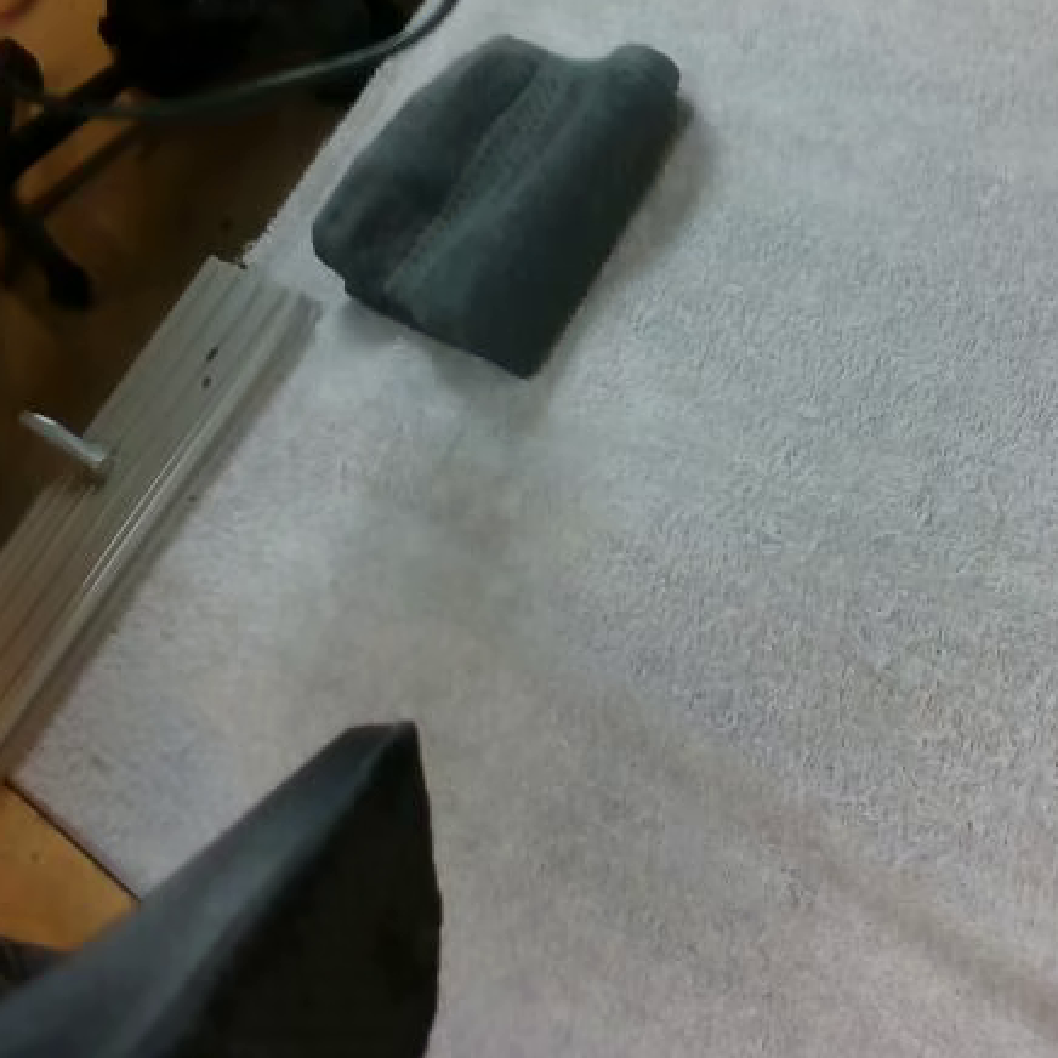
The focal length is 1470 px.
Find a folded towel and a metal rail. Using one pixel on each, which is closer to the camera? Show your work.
Folded towel: pixel (498, 195), depth ~ 62.5 cm
Metal rail: pixel (98, 513), depth ~ 68.8 cm
Depths: 62.5 < 68.8
Closer: folded towel
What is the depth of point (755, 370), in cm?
58.5
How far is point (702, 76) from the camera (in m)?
0.672
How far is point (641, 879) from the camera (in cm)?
51.0
